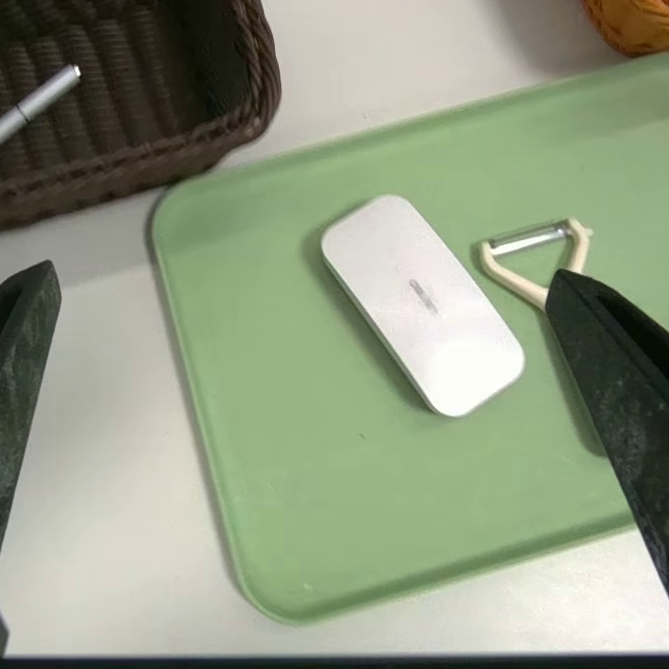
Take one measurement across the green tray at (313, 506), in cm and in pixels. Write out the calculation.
Physical span ~ 27.4 cm
Opposite edges: (461, 107), (583, 542)
Span in pixels = sqrt((583 - 461)**2 + (542 - 107)**2) = 452 px
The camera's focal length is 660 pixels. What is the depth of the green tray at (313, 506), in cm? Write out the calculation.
Distance = focal length * physical span / span in pixels = 660 * 27.4 / 452 = 40.0 cm
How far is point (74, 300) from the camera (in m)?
0.415
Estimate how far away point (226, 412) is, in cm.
38.8
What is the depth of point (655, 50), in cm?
42.3
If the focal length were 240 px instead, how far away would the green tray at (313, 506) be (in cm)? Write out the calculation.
Distance = focal length * physical span / span in pixels = 240 * 27.4 / 452 = 14.5 cm
